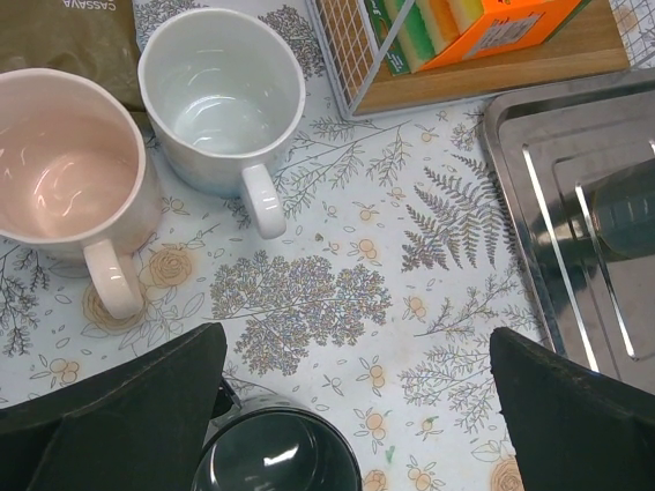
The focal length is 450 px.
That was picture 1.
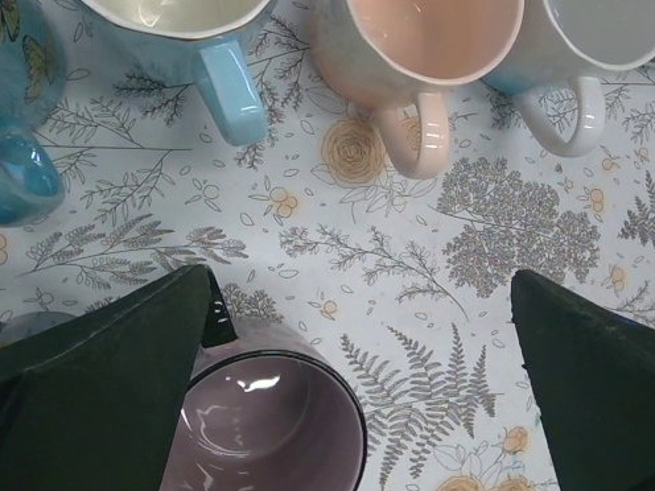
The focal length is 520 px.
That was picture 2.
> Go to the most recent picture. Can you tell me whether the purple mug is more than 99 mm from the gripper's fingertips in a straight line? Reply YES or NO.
YES.
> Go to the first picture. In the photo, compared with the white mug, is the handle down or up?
Down.
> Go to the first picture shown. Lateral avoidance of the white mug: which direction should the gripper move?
Right.
